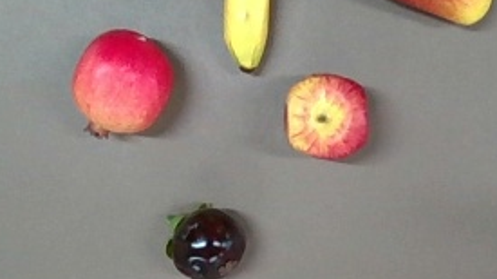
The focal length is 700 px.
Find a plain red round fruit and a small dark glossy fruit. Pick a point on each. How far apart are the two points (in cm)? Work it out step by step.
Plain red round fruit: at (123, 75), depth ≈ 52.3 cm
Small dark glossy fruit: at (206, 241), depth ≈ 55.8 cm
Gap in the image plane ≈ 13.7 cm
Depth gap = 55.8 − 52.3 = 3.5 cm
Distance = √(gap in the image plane² + depth gap²) = √(13.7² + 3.5²) = 14.1 cm
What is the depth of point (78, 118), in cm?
59.4
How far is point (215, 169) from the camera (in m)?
0.598
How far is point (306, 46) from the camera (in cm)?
57.8
